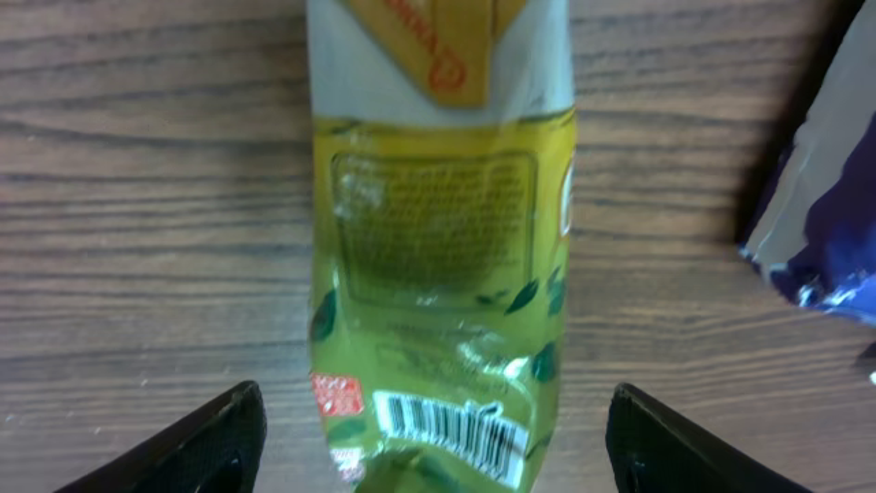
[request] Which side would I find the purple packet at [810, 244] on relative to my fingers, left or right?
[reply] I'm going with right.
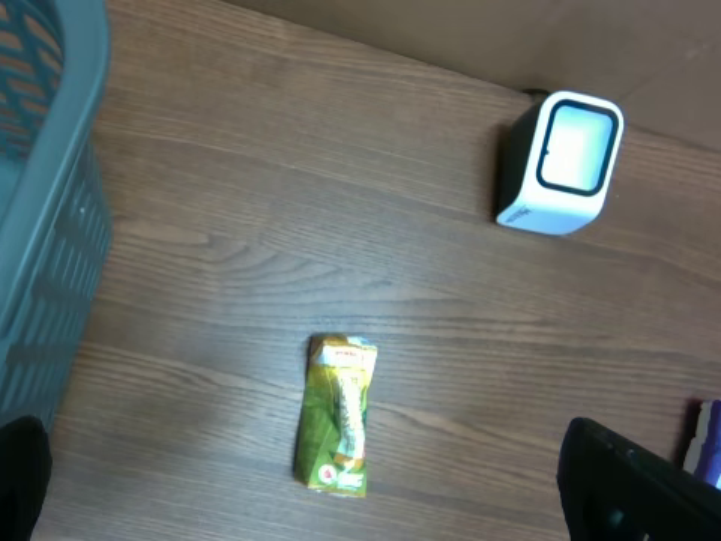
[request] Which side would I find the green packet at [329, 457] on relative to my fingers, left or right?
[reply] I'm going with right.
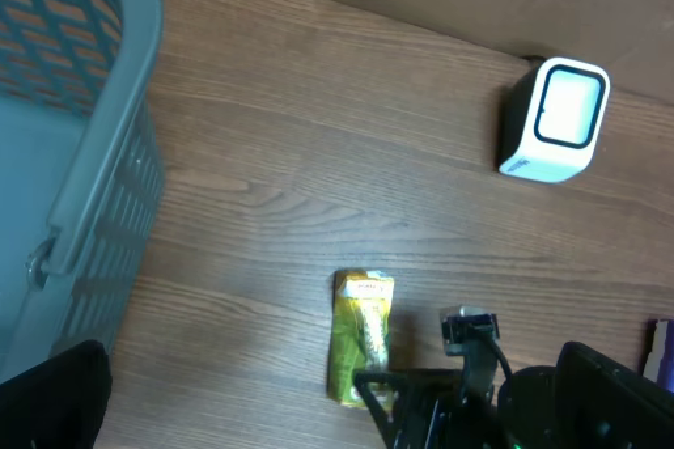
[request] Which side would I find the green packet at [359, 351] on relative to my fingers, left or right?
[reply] I'm going with right.
